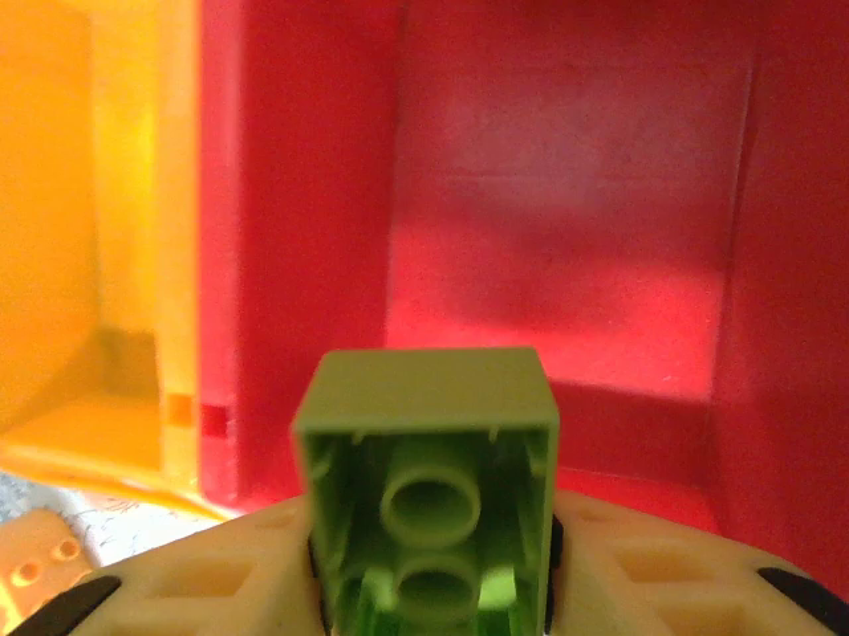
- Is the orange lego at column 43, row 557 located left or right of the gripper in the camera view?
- Left
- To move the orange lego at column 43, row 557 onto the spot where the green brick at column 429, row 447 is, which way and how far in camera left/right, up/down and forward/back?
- Right by 6.1 inches, up by 3.1 inches and back by 5.3 inches
